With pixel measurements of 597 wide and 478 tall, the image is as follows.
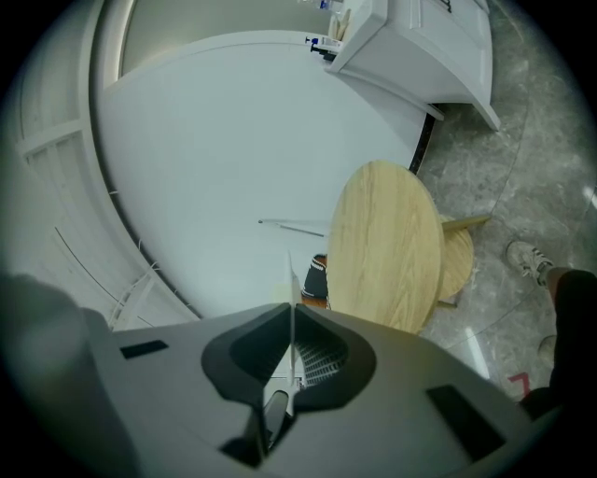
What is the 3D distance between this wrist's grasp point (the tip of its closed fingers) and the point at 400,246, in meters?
0.243

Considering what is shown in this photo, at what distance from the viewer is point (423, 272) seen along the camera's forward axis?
176mm

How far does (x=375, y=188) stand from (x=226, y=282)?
72.44 inches

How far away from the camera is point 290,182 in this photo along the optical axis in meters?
0.865

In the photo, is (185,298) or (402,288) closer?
(402,288)

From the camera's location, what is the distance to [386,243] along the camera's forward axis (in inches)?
11.01

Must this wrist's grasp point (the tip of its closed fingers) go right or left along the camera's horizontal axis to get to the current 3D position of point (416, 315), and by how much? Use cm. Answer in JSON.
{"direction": "right", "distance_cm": 19.9}

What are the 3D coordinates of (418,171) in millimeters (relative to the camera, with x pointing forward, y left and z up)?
(801, -889, 487)

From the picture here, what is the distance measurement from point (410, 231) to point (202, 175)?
43.53 inches

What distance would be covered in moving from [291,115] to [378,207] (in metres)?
0.686

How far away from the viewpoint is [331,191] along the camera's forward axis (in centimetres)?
90.9

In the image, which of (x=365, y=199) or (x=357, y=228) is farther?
(x=357, y=228)

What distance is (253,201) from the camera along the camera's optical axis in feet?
3.092

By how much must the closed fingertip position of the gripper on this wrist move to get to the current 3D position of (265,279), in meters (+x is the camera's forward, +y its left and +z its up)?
(1.450, 0.372, -0.436)

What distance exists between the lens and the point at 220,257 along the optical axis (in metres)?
1.316

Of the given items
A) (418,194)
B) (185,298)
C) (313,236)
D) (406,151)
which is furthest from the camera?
(185,298)

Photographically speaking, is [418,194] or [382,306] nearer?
[418,194]

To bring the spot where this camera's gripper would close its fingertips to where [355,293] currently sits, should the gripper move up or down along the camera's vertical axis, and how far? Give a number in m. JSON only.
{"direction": "down", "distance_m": 0.117}

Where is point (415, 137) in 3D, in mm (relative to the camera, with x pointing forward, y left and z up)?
(641, -760, 644)

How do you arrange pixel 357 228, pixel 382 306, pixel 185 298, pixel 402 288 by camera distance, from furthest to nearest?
pixel 185 298, pixel 357 228, pixel 382 306, pixel 402 288

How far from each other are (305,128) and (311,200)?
450 mm

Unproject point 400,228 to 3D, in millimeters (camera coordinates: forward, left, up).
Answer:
(239, -199, 17)

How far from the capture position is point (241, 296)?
6.061ft

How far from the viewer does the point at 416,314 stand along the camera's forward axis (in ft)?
0.564

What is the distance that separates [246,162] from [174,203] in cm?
72.9

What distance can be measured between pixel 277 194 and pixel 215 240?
2.424 ft

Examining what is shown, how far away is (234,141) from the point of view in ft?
2.246
